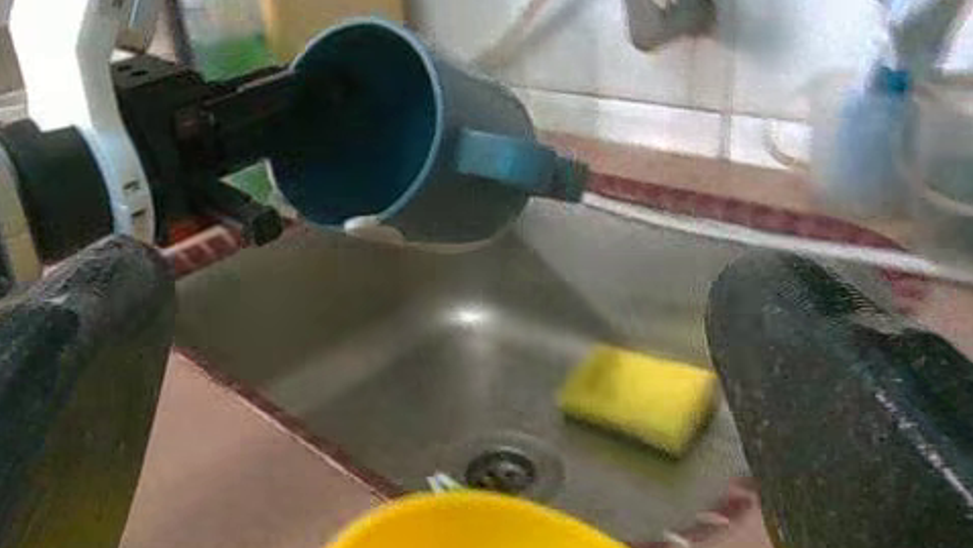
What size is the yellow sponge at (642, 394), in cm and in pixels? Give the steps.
Actual size ≈ 9.9 cm
Edge pixels: (574, 369), (705, 419)
Size in the image = √((705 - 574)² + (419 - 369)²) = 140 px
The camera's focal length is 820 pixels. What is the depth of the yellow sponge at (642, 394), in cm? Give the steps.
Distance from the camera = focal length × actual size / size in the image = 820 × 9.9 / 140 = 58.0 cm
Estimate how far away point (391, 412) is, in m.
0.655
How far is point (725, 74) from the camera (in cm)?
59.3
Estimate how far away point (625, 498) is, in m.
0.535
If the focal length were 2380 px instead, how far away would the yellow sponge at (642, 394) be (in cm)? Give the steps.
Distance from the camera = focal length × actual size / size in the image = 2380 × 9.9 / 140 = 168.3 cm
